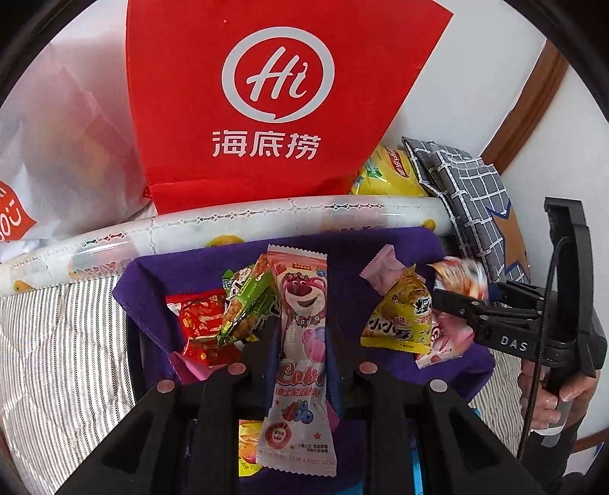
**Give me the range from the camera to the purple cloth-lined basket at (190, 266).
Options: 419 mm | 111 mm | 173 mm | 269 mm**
173 mm

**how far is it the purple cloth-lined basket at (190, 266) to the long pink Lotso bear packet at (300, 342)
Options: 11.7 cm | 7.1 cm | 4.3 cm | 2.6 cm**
11.7 cm

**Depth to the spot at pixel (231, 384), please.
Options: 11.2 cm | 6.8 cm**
6.8 cm

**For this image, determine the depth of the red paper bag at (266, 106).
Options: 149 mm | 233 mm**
149 mm

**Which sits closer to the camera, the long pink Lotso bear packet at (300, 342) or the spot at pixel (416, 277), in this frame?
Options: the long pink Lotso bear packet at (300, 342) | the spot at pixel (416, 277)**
the long pink Lotso bear packet at (300, 342)

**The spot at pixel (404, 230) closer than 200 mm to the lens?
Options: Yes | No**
No

